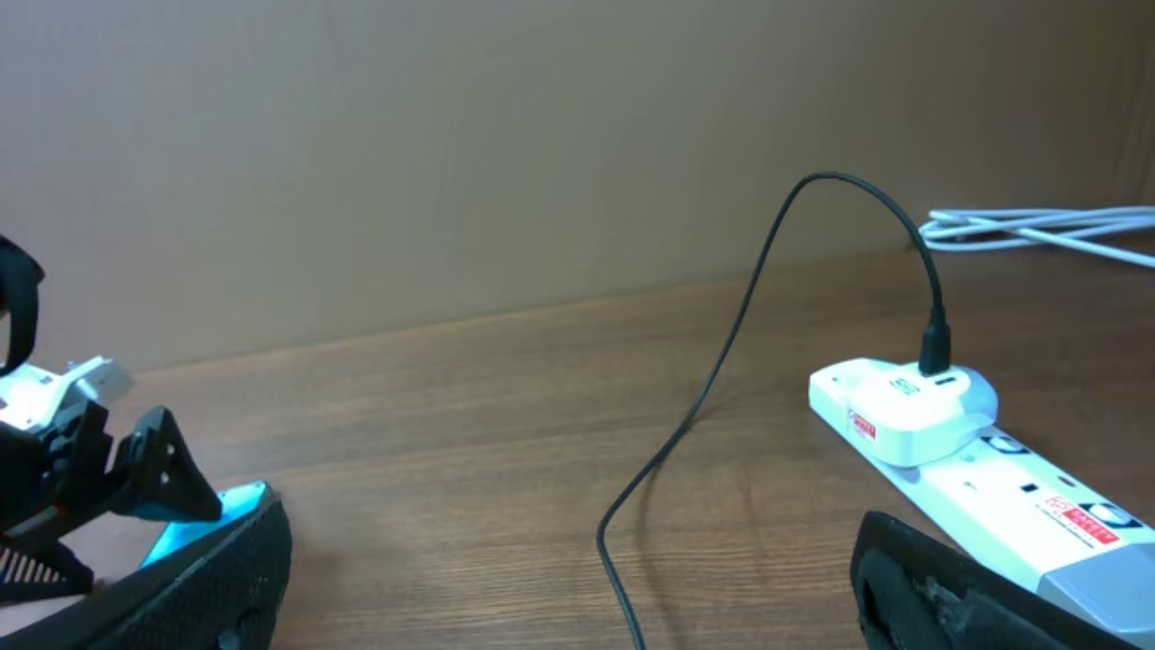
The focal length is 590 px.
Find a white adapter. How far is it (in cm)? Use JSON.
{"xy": [915, 414], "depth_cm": 29.1}
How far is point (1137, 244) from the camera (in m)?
0.494
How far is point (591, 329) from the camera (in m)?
0.563
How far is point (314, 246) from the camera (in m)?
0.620
